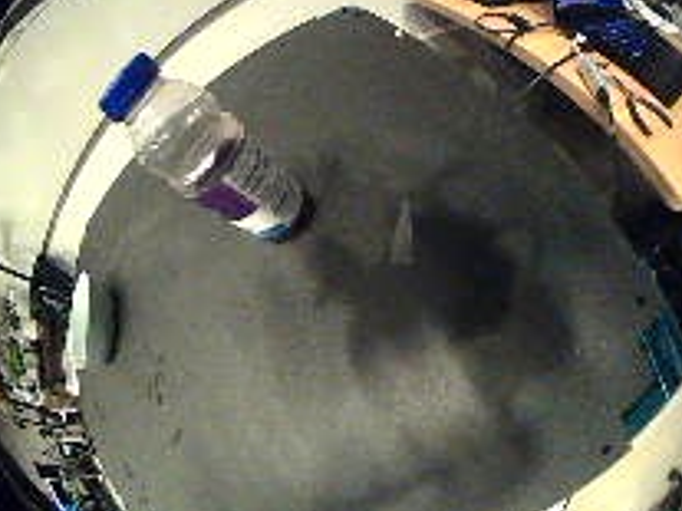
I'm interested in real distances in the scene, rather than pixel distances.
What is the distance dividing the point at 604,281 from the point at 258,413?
1.069ft

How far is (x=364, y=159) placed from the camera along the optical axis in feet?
0.830

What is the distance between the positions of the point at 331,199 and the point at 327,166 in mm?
44

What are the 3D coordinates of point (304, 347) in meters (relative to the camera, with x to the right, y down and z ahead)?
(-0.033, 0.081, 0.219)

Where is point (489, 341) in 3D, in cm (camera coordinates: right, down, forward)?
(10.7, 6.6, 16.1)

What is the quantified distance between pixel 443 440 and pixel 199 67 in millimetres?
830

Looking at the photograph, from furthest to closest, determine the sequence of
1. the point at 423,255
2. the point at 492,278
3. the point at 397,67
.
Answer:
the point at 397,67
the point at 423,255
the point at 492,278

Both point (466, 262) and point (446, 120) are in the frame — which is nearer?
point (466, 262)

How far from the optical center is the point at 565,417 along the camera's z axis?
12.0 cm

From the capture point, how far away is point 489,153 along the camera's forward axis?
0.201 m

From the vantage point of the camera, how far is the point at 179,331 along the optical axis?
0.292 metres

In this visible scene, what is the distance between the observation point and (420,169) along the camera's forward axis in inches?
8.82

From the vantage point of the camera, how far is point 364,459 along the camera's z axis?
171 millimetres

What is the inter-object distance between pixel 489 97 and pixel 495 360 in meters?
0.268

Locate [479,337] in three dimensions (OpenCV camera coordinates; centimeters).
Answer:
(10.0, 6.3, 16.5)

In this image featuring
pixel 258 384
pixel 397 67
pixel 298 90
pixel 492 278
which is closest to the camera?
pixel 492 278

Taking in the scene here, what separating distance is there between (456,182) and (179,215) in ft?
1.297

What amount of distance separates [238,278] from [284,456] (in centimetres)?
18.3

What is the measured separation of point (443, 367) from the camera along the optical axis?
17.0cm

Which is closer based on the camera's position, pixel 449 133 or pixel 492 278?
pixel 492 278

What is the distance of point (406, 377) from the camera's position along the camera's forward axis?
179 millimetres

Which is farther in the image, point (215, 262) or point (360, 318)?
point (215, 262)

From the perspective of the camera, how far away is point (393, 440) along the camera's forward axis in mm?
168
